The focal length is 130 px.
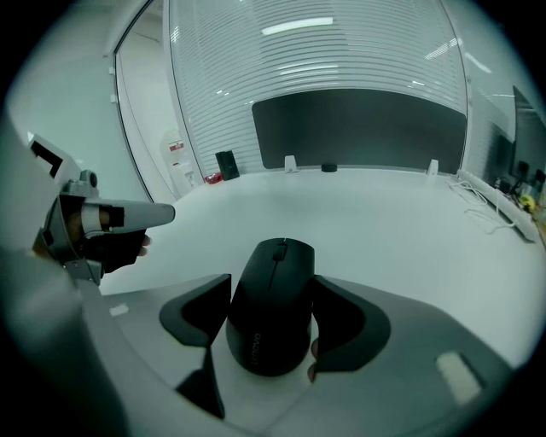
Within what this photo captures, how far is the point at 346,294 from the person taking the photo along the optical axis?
0.06 m

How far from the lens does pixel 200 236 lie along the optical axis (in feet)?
0.74

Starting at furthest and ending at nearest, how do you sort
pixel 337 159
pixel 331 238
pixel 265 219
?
1. pixel 337 159
2. pixel 265 219
3. pixel 331 238

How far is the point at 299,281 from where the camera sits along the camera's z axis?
96 mm

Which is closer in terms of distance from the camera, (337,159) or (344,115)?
(344,115)

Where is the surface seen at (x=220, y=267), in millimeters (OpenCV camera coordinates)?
(-71, 73, 161)

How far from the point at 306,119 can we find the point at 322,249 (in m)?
0.38

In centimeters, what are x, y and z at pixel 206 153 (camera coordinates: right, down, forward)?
(-32.0, -29.2, 54.4)

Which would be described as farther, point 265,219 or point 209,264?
point 265,219

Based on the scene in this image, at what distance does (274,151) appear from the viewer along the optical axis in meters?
0.42

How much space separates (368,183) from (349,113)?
214 millimetres

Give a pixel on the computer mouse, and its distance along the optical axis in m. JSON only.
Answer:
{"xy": [271, 321], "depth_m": 0.073}

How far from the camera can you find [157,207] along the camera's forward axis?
0.12 meters

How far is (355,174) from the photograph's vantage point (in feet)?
1.10

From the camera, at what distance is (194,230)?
0.821 feet

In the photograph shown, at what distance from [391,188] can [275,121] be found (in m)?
0.38

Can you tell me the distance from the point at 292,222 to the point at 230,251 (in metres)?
0.11

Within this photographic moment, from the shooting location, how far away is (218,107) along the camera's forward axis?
40.8 centimetres
